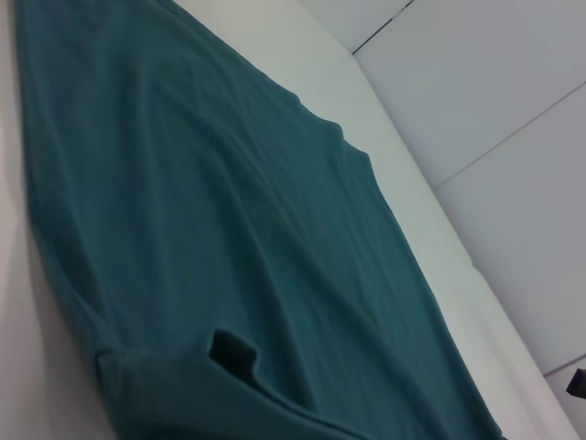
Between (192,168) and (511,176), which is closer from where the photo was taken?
(192,168)

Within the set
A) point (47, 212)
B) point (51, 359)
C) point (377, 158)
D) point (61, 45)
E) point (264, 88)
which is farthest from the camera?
point (377, 158)

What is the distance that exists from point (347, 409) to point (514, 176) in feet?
2.472

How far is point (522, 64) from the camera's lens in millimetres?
1017

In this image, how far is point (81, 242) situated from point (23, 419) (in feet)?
0.296

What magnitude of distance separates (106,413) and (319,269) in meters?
0.231

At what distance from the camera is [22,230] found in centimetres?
24.9

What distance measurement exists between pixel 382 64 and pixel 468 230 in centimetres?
42.5

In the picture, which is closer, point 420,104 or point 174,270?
point 174,270

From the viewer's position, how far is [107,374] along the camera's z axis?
0.220 m

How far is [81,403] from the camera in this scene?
22.0cm

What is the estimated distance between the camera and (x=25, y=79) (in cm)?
31.3

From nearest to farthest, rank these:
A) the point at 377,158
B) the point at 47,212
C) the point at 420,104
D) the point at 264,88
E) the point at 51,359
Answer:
the point at 51,359 < the point at 47,212 < the point at 264,88 < the point at 377,158 < the point at 420,104

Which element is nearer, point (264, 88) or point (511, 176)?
point (264, 88)

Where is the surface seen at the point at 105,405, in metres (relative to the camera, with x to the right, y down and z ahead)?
(-0.072, 0.073, 0.225)

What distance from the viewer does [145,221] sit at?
31.2 cm

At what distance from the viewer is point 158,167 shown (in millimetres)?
357

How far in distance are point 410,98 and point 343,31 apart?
20.5cm

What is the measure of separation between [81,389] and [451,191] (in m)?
0.928

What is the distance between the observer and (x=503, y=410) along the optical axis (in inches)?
23.96

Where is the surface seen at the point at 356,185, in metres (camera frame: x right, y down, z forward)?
(0.084, -0.046, 0.674)

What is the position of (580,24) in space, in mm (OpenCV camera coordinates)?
(503, -342, 963)

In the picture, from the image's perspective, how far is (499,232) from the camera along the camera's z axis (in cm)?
98.4
